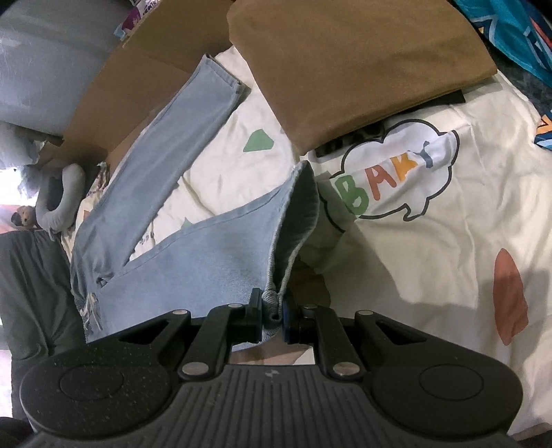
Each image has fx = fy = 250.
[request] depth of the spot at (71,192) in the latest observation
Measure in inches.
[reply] 27.1 inches
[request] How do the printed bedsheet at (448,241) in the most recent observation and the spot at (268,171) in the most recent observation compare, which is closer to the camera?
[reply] the printed bedsheet at (448,241) in the most recent observation
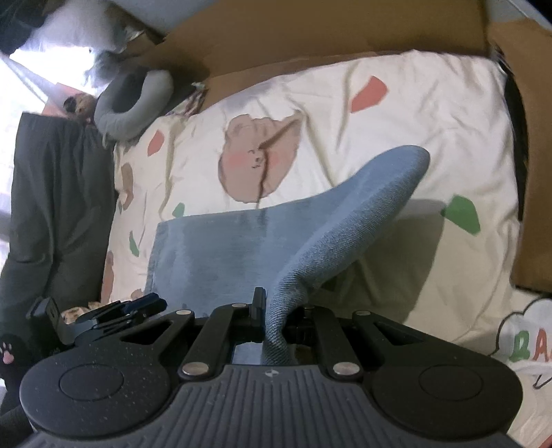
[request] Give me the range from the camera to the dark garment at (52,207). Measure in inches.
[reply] 24.2 inches
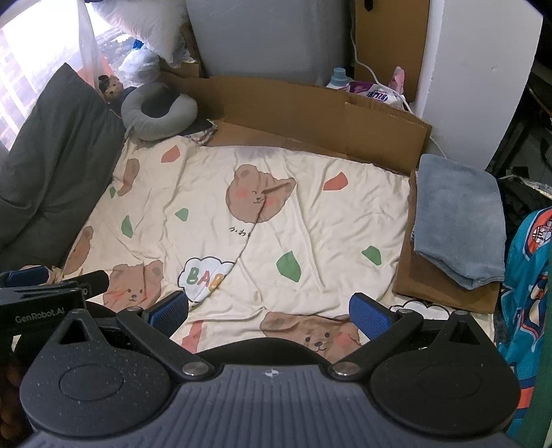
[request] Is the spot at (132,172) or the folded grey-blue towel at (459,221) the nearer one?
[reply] the folded grey-blue towel at (459,221)
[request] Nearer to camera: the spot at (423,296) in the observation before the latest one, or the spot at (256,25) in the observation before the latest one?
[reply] the spot at (423,296) in the observation before the latest one
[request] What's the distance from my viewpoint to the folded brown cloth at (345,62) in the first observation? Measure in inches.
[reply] 8.6 inches
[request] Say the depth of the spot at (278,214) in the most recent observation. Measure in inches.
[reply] 26.8 inches
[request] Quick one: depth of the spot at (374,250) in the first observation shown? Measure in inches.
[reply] 10.0 inches
